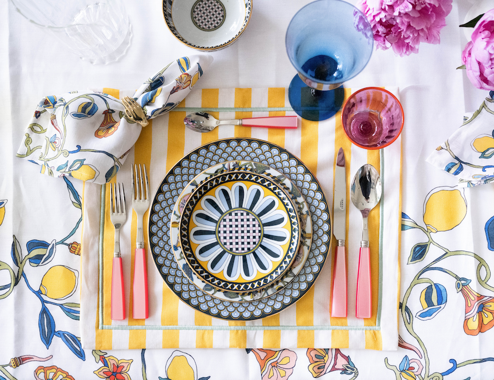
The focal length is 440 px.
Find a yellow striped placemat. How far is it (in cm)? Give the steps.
Location: (276, 326)
Endpoints: (83, 258), (398, 219)
Size in the image = sqrt((398 - 83)^2 + (258 - 219)^2) = 317 px
Actual size ≈ 46.8 cm
Depth = focal length * actual size / size in the image = 440 * 46.8 / 317 = 65.0 cm
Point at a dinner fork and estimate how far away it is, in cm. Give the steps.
Location: (139, 249)
Endpoints: (139, 164), (139, 318)
Size in the image = 318 - 164 = 154 px
Actual size ≈ 22.5 cm
Depth = focal length * actual size / size in the image = 440 * 22.5 / 154 = 64.3 cm
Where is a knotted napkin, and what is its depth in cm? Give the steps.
Location: (102, 124)
Endpoints: (18, 156), (212, 59)
Size in the image = sqrt((212 - 18)^2 + (156 - 59)^2) = 217 px
Actual size ≈ 31.5 cm
Depth = focal length * actual size / size in the image = 440 * 31.5 / 217 = 63.9 cm
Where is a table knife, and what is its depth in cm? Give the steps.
Location: (340, 238)
Endpoints: (339, 315), (340, 148)
Size in the image = sqrt((340 - 339)^2 + (315 - 148)^2) = 167 px
Actual size ≈ 24.4 cm
Depth = focal length * actual size / size in the image = 440 * 24.4 / 167 = 64.3 cm
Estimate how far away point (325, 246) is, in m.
0.629
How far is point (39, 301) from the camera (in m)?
0.665
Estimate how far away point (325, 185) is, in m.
0.658
